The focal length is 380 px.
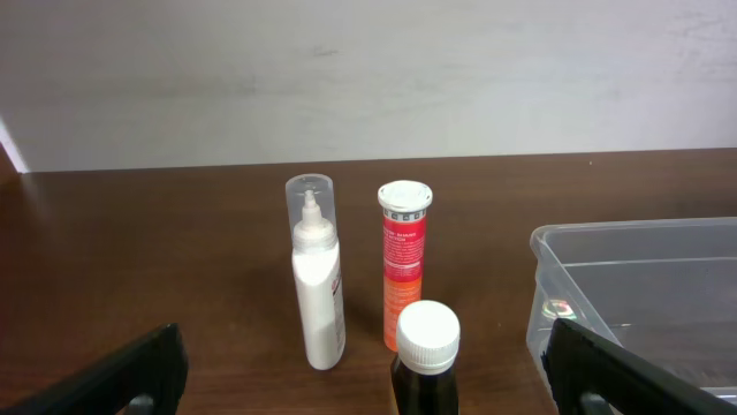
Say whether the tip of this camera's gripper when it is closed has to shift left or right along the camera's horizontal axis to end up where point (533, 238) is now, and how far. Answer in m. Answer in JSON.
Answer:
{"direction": "right", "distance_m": 0.115}

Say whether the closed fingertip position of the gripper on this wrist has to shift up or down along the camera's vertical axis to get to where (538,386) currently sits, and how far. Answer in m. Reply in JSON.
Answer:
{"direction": "down", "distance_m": 0.095}

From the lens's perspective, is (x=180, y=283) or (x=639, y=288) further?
(x=180, y=283)

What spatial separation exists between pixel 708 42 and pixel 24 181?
107.7 cm

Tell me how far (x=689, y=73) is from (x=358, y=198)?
0.546m

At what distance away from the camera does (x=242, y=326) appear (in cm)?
32.5

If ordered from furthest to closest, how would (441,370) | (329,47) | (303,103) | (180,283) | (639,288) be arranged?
(303,103), (329,47), (180,283), (639,288), (441,370)

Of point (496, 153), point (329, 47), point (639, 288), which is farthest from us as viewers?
point (496, 153)

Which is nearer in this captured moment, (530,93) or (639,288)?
(639,288)

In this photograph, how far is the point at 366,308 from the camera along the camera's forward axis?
34.0 cm

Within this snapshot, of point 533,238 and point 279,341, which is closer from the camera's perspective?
point 533,238

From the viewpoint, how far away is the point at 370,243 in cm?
42.6

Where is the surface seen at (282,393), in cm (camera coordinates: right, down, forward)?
(-6.3, 13.4, 26.9)

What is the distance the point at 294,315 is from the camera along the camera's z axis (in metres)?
0.336

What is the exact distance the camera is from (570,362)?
3.32 inches

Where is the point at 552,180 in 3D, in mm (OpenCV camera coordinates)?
(269, -41, 549)

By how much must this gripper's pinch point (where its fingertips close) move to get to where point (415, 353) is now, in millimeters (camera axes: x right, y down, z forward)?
(22, 32, 76)

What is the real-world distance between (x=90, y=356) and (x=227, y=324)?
10.7 cm

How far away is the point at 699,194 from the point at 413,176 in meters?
0.386

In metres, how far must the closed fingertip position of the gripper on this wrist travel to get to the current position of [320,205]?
0.152

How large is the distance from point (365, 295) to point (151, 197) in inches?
14.72

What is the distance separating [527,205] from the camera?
19.25 inches

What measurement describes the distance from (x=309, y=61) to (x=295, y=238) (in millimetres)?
386

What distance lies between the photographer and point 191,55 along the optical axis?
54.0cm

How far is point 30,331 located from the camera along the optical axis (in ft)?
1.073

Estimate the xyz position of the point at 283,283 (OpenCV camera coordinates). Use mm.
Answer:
(-85, 74, 373)

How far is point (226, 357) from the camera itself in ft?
0.974
